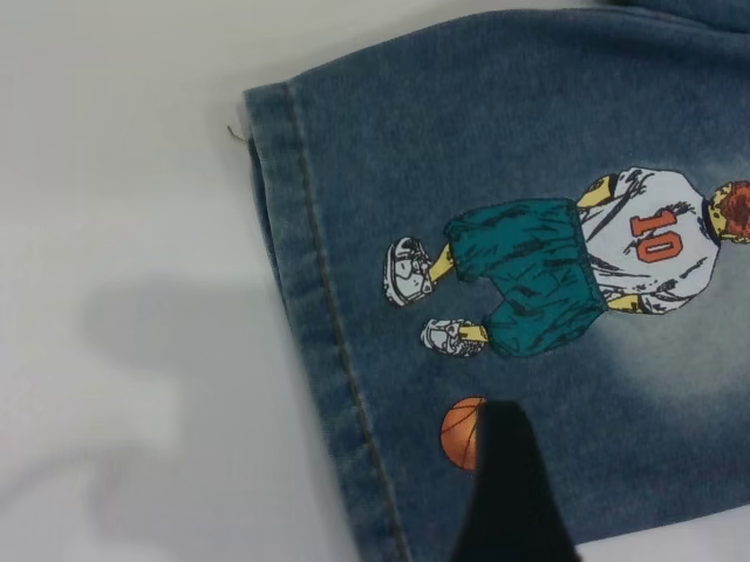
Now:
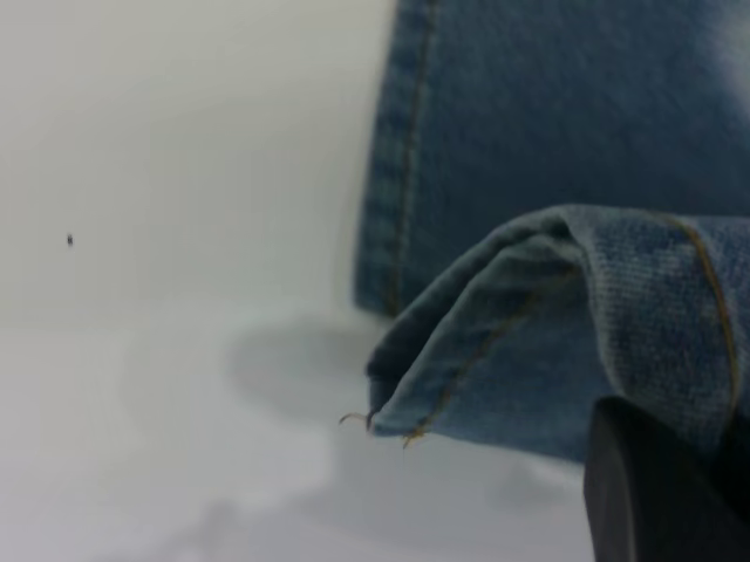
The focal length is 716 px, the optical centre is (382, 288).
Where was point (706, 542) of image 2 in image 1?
on the gripper
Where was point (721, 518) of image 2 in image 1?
on the gripper
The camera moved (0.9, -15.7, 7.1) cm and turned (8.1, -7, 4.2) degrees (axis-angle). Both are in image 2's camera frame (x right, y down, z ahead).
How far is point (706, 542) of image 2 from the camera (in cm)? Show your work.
Match in image 1: it moves with the camera, so can't triangulate
Estimated depth ≈ 8.5 cm
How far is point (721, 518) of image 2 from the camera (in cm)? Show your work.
Match in image 1: it moves with the camera, so can't triangulate
Estimated depth ≈ 9.1 cm
